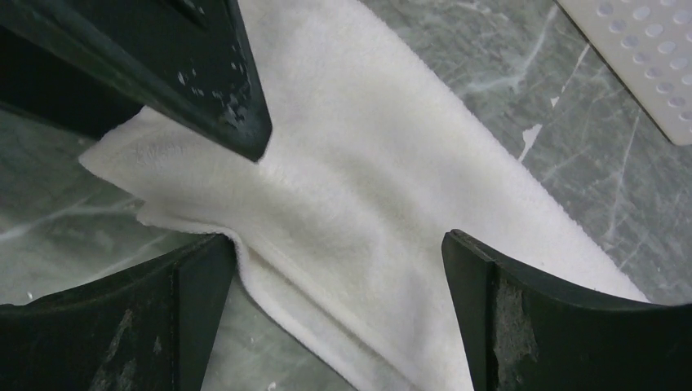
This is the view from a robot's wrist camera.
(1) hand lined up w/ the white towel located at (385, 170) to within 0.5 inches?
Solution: No.
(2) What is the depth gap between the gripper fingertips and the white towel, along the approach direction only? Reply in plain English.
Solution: Roughly 1.8 inches ahead of the tips.
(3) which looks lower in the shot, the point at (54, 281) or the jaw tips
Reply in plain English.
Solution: In the shot, the point at (54, 281) appears lower than the jaw tips.
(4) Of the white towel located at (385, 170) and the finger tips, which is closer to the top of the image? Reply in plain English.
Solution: The white towel located at (385, 170) is nearer the top of the image than the finger tips.
